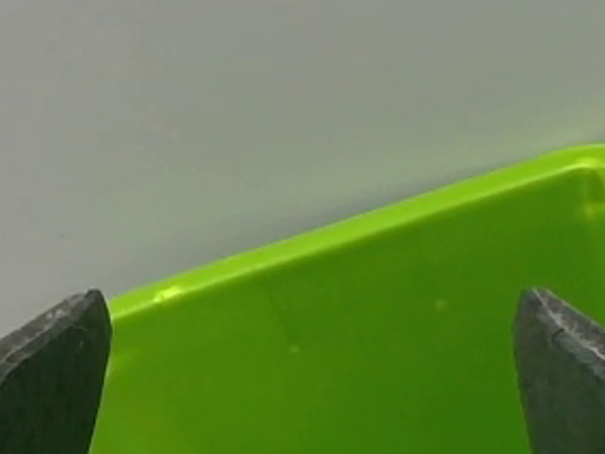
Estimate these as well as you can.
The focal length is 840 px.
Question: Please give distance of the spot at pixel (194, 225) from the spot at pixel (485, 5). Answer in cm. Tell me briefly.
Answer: About 17.1 cm apart.

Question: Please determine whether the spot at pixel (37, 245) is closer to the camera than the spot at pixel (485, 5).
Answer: No

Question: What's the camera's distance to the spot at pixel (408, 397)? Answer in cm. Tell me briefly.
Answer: Roughly 41.4 cm from the viewpoint.

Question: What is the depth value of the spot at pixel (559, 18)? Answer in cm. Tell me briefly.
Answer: Looks like 33.6 cm.

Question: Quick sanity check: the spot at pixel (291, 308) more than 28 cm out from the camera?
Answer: Yes

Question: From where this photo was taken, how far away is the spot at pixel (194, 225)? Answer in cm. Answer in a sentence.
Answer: Its depth is about 40.7 cm.

